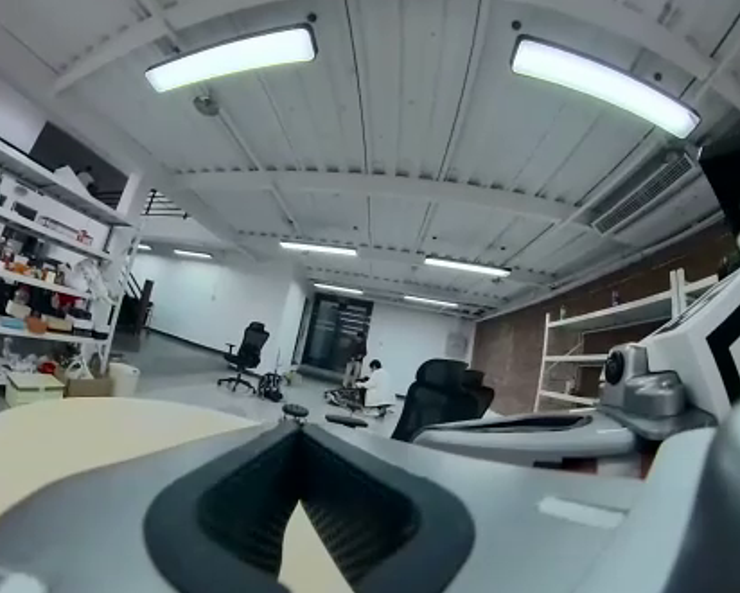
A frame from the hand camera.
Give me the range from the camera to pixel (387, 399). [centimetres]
Approx. 460.4 cm
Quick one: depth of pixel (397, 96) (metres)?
Approx. 1.735 m
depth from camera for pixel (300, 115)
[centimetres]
Approx. 196.0 cm
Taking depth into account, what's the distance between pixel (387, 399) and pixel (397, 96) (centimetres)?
Approx. 429.9 cm
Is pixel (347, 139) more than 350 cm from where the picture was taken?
Nope
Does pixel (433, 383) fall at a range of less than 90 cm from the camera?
Nope
